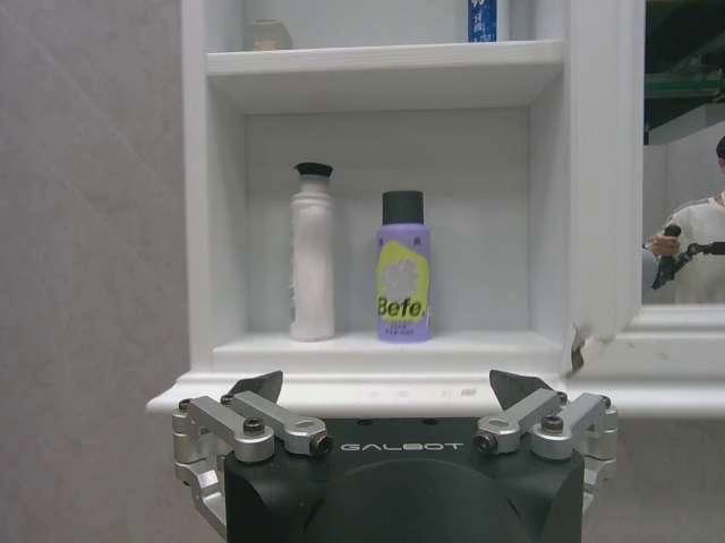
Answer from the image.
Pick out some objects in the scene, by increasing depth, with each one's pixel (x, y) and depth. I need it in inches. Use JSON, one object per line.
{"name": "mirror", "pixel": [683, 189], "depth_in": 12.9}
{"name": "purple spray bottle", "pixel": [403, 302], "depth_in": 13.9}
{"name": "white bottle", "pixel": [312, 208], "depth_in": 14.4}
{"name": "white wall cabinet", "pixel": [525, 155], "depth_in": 16.1}

